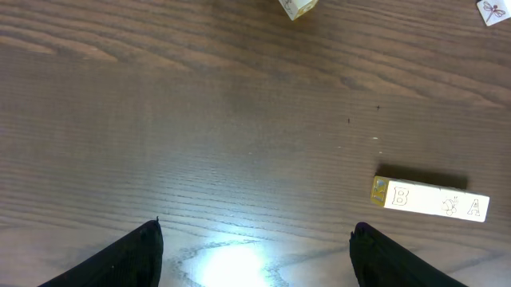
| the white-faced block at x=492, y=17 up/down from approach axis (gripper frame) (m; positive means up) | 0.073 |
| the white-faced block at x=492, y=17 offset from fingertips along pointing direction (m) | 0.256 |
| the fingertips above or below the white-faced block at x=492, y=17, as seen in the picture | below |
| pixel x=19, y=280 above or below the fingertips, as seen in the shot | below |
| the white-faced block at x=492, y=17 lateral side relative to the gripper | right |
